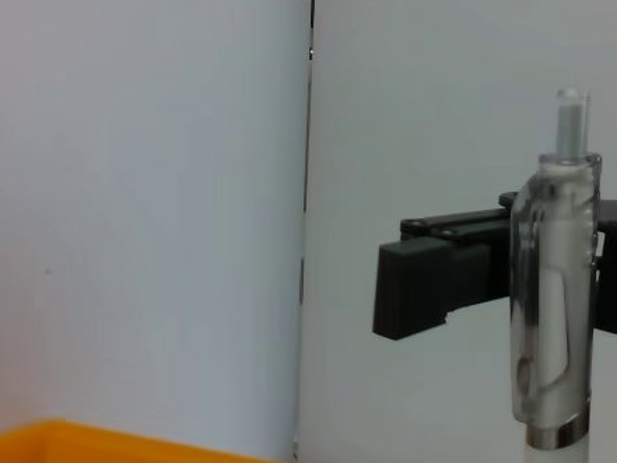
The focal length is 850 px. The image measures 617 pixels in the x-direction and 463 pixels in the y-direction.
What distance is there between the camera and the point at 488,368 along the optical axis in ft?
2.406

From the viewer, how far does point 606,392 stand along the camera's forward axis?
69.0 centimetres

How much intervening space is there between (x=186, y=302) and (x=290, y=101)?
0.749ft

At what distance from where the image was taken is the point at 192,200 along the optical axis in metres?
0.654

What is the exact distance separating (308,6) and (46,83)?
13.80 inches

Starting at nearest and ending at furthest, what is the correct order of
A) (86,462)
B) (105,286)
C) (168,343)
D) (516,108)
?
(86,462) < (105,286) < (168,343) < (516,108)

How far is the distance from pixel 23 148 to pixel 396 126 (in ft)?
1.209

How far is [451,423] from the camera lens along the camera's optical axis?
74.9cm

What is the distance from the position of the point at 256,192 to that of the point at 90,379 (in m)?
0.240

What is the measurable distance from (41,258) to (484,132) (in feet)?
1.289

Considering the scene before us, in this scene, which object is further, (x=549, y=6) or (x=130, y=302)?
(x=549, y=6)

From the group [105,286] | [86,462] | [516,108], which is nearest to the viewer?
[86,462]

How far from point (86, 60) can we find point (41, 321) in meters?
0.164

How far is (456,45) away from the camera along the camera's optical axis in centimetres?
74.5

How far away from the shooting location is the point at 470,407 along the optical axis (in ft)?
2.431

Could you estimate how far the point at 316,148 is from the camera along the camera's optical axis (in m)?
0.809

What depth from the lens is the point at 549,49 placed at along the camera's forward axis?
2.327ft

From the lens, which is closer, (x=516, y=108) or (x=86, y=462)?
(x=86, y=462)

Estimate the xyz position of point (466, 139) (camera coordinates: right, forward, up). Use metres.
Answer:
(0.138, 0.742, 0.081)

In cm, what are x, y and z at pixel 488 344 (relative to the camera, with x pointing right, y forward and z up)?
(15.6, 73.3, -9.8)

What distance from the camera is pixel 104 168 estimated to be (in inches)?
22.16

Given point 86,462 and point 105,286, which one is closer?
point 86,462

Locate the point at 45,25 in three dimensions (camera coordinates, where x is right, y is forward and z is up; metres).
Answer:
(-0.154, 0.509, 0.121)
